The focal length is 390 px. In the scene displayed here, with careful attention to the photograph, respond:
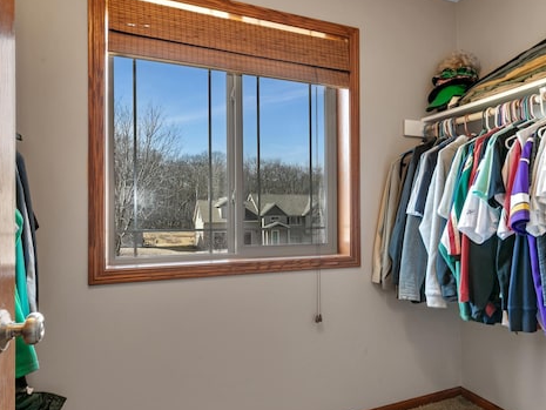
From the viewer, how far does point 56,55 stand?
64.5 inches

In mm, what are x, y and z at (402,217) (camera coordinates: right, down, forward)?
(660, 67, 1996)

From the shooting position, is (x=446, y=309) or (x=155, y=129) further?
(x=446, y=309)

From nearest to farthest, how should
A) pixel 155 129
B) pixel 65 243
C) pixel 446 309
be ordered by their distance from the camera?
pixel 65 243, pixel 155 129, pixel 446 309

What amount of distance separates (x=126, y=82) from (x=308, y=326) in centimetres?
148

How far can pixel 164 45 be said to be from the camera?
5.89 ft

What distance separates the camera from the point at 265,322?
1.93m

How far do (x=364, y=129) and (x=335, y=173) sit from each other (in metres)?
0.28

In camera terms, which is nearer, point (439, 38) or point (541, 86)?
point (541, 86)

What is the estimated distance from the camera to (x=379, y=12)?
223 centimetres

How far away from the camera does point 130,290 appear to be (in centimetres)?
172

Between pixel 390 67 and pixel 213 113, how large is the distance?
1.04m

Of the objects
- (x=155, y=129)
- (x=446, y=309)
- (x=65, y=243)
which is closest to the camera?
(x=65, y=243)

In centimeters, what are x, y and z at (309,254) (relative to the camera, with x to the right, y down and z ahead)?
(20, 27, 215)

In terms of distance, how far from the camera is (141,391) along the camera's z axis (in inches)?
67.6

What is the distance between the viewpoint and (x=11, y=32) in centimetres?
81

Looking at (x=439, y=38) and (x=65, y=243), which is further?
(x=439, y=38)

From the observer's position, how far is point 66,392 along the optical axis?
1607 mm

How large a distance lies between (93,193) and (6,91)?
3.14ft

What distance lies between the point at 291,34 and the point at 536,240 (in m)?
1.46

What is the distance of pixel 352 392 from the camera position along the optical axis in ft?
6.86

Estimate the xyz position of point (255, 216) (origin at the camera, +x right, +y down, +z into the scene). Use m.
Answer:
(-0.09, 0.06, 2.10)

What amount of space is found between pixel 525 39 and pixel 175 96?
1821 mm
